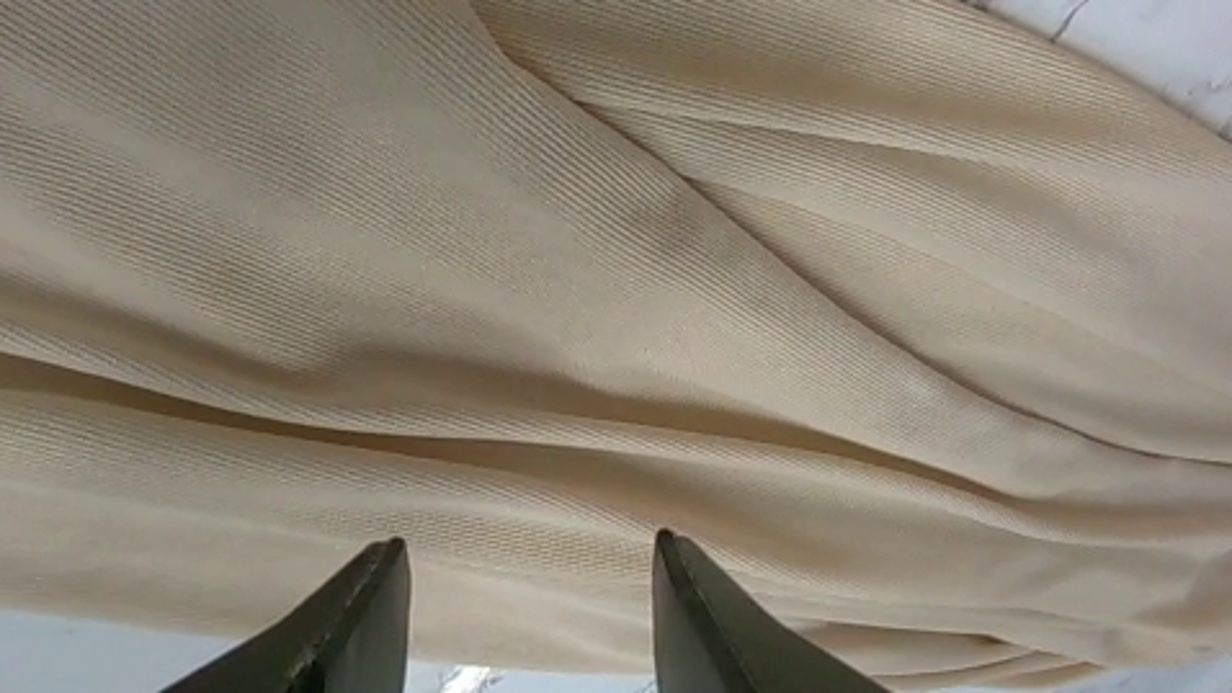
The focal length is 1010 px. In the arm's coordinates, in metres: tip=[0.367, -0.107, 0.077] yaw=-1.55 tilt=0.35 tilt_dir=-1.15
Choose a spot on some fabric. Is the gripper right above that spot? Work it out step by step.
Fabric: pixel (215, 199)
Going straight down, the gripper lands at: (421, 318)
Gap right in the picture ≈ -0.032 m
Gap up in the picture ≈ 0.032 m
Picture right, in the arm's axes = (cos(yaw), sin(yaw)) = (cos(-1.55), sin(-1.55)) = (0.021, -1.000)
Picture up, in the arm's axes = (-sin(yaw), cos(yaw)) = (1.000, 0.021)
Move = gap right × picture right + gap up × picture up = -0.032 × (0.021, -1.000) + 0.032 × (1.000, 0.021) = (0.031, 0.033) m
Target = tip + move = (0.367, -0.107) + (0.031, 0.033) = (0.398, -0.074) m
Length of the move = √(0.031² + 0.033²) = 0.045 m
Lined up (within 0.02 m)? 0.045 ≥ 0.02, so no
